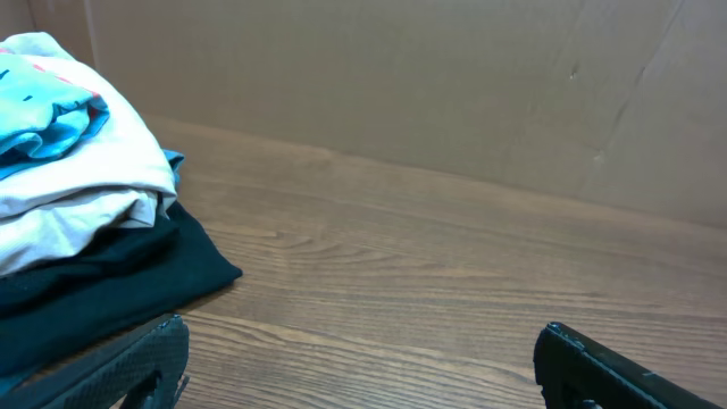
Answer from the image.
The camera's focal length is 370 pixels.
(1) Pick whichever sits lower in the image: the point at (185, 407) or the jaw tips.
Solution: the point at (185, 407)
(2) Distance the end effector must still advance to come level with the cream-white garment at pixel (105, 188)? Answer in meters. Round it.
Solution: about 0.16 meters
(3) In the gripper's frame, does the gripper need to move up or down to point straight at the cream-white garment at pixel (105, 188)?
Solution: down
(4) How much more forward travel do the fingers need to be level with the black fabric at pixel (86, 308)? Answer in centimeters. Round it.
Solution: about 12 centimeters
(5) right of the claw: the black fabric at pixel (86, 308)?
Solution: no
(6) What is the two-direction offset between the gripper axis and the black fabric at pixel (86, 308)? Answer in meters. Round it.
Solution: left 0.18 meters; down 0.10 meters
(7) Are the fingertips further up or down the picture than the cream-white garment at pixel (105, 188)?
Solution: down
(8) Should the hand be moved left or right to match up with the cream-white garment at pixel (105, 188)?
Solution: left
